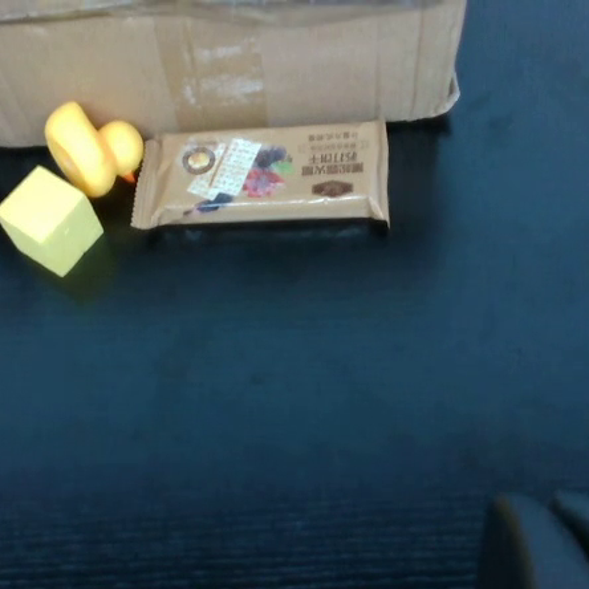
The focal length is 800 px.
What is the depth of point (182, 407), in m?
0.393
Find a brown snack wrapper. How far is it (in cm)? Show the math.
Pixel: (297, 173)
Endpoints: (140, 177), (386, 172)
Size in pixels = sqrt((386 - 140)^2 + (177 - 172)^2) = 246 px
Actual size: about 13.3 cm
Distance from the camera = focal length * actual size / size in pixels = 800 * 13.3 / 246 = 43.3 cm
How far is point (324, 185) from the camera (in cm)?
42.1
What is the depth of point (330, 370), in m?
0.391
